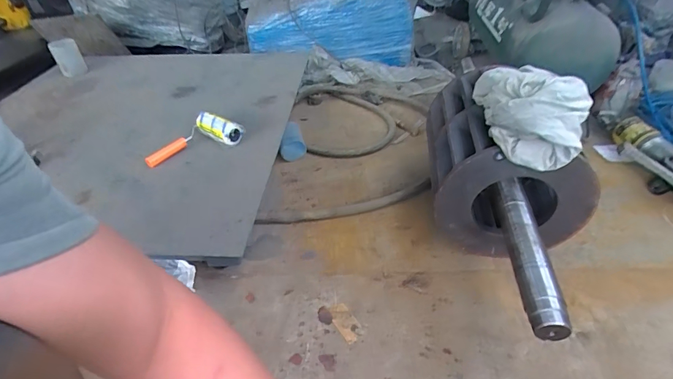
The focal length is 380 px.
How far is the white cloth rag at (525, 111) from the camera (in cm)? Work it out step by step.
Endpoints: (473, 99), (593, 100)
Physical size ≈ 21.4 cm
Apparent size = √((593 − 473)² + (100 − 99)²) = 120 px
Distance from the camera = focal length × physical size ÷ apparent size = 380 × 21.4 ÷ 120 = 67.8 cm
